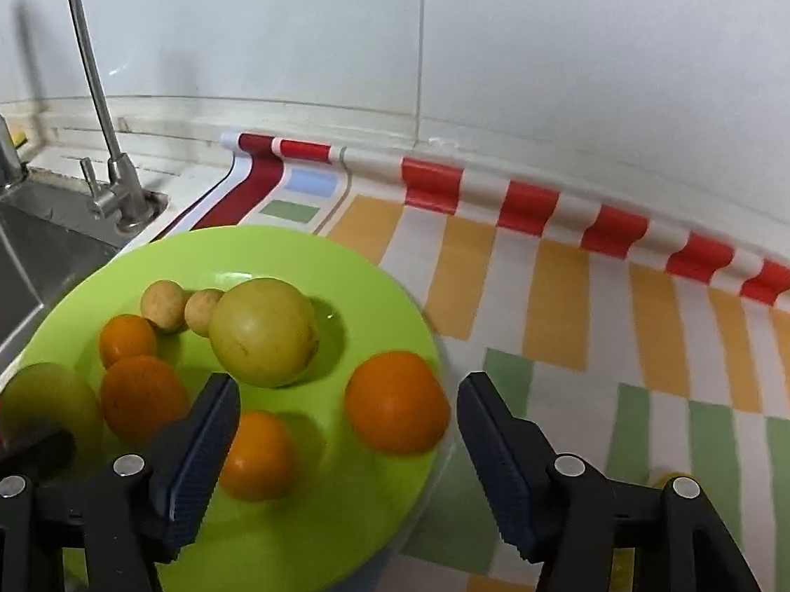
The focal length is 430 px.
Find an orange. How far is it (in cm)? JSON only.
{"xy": [397, 402], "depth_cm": 15.1}
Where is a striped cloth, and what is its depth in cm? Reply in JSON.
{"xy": [658, 363], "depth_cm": 19.8}
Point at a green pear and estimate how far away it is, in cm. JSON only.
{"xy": [45, 402], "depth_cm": 13.3}
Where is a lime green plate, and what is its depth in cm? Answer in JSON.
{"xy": [315, 265], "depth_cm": 24.7}
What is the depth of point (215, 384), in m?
0.11
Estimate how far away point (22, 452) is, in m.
0.10
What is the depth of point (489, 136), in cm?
28.1
